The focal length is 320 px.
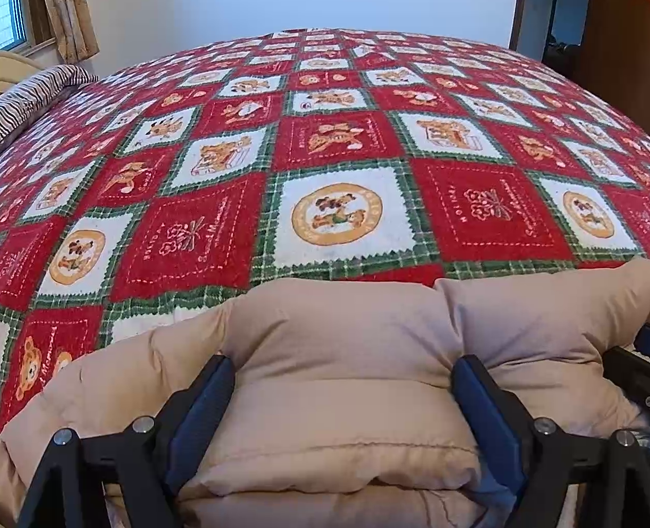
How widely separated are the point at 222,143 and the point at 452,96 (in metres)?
0.267

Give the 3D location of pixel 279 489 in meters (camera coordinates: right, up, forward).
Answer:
(-0.013, -0.058, 0.066)

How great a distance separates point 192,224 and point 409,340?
0.151 m

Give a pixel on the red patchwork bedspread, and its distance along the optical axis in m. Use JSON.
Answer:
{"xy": [339, 167], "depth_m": 0.207}

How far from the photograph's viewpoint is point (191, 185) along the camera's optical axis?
216mm

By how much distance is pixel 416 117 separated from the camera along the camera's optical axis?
0.261 m

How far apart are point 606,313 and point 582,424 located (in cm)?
5.0

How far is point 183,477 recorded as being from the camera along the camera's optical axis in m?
0.061

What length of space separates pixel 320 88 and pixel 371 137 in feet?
0.513

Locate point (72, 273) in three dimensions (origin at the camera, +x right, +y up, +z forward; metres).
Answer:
(-0.176, -0.005, 0.169)

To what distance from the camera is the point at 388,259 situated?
5.97 inches

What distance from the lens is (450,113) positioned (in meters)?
0.275

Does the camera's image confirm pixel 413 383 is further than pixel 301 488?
Yes

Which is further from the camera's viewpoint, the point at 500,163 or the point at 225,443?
the point at 500,163

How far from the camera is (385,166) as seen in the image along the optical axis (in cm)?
20.4

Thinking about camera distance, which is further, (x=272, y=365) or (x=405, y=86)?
(x=405, y=86)

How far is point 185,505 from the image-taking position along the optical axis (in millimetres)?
61

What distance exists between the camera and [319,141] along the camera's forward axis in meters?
0.236
